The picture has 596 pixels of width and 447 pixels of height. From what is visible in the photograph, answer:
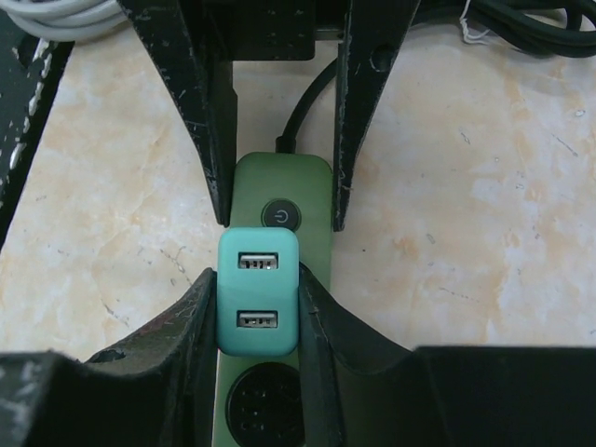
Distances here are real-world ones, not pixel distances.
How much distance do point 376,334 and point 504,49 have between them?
22.2 centimetres

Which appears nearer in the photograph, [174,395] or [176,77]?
[174,395]

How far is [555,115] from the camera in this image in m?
0.236

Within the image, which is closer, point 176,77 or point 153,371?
point 153,371

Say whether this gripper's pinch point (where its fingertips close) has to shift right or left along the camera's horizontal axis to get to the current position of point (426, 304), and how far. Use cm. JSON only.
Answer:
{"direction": "right", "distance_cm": 8.0}

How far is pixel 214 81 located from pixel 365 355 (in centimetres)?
11.8

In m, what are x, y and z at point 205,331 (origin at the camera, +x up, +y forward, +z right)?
(-0.030, 0.109, -0.026)

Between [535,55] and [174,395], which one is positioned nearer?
[174,395]

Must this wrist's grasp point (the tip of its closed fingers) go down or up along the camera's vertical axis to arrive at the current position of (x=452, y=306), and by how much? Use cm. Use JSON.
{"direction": "down", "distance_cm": 2.2}

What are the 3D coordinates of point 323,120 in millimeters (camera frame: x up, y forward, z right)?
(57, 226, 14)

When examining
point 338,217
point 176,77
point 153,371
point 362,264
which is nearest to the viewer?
point 153,371

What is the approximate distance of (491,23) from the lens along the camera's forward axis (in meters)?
0.231

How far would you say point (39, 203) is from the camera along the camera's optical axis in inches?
8.16

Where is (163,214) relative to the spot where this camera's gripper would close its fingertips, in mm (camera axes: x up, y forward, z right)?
(26, 63, -59)

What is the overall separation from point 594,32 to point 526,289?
0.459ft

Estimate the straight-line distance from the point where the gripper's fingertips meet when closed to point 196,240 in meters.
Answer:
0.075

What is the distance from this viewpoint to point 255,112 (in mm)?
224

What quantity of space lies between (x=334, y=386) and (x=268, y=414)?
7.6 cm

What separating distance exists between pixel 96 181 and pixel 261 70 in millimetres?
111

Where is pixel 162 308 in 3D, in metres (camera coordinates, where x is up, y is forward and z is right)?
(-0.044, 0.203, -0.070)

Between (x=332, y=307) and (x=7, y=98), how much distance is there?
222mm

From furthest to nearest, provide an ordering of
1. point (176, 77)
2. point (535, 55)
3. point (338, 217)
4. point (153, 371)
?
point (535, 55) > point (338, 217) > point (176, 77) > point (153, 371)

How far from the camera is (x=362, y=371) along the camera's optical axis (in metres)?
0.062

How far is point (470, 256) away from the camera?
21.9 centimetres

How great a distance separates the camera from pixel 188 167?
0.216 meters

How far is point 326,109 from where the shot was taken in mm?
228

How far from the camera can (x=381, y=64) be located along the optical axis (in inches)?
5.26
